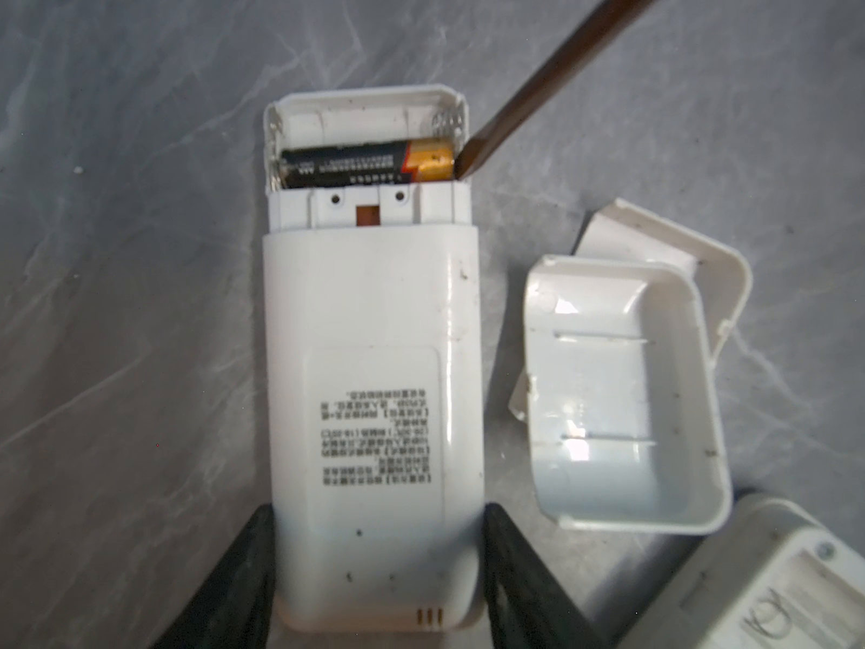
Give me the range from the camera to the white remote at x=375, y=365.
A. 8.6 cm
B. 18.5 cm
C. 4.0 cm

A

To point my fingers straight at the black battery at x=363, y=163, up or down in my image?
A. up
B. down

A

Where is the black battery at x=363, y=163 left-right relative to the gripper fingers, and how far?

Left: 0.3 cm

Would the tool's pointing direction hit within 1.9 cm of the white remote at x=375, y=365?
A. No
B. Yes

A

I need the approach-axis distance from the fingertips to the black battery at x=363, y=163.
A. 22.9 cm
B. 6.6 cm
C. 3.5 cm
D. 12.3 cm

C

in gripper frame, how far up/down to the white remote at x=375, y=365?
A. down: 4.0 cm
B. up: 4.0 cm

B

